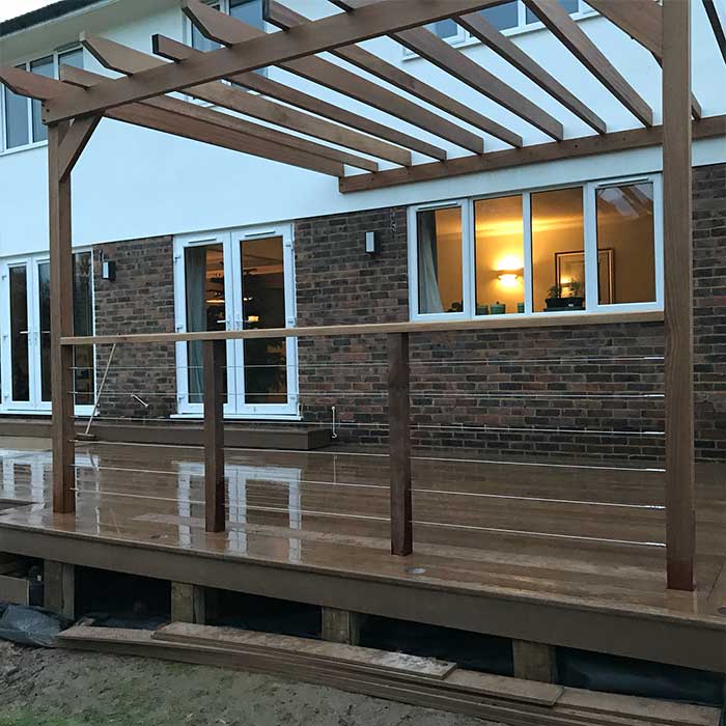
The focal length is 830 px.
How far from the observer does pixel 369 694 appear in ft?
10.5

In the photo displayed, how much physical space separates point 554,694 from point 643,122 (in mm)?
4193

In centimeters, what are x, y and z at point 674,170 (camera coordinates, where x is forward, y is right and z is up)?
(296, 112, 69)

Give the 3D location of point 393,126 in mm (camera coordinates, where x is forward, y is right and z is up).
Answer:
(7105, 263, 2041)

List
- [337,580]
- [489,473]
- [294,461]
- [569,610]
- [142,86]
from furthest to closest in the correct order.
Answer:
[294,461] > [489,473] > [142,86] > [337,580] > [569,610]

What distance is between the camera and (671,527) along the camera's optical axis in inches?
118

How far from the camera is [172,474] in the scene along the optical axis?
20.4ft

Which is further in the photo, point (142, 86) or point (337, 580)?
point (142, 86)

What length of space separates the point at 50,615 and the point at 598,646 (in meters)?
2.92

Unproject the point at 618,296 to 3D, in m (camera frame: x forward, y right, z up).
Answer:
(6.24, 1.93, 0.51)

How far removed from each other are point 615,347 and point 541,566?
10.4 feet

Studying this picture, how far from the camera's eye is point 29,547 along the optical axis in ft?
14.8

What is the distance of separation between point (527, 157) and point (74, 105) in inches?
135

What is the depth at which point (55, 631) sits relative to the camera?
423 centimetres

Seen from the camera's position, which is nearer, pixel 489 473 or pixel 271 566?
pixel 271 566

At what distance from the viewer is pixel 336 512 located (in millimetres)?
4562

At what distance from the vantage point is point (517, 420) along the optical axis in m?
6.58

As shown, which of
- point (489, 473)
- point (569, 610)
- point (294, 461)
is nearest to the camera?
point (569, 610)

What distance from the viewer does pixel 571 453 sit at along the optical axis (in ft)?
21.0

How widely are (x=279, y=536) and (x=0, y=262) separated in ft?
24.4

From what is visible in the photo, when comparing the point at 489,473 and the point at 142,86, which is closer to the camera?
the point at 142,86

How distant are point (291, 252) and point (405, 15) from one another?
176 inches

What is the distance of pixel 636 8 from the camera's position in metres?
3.59
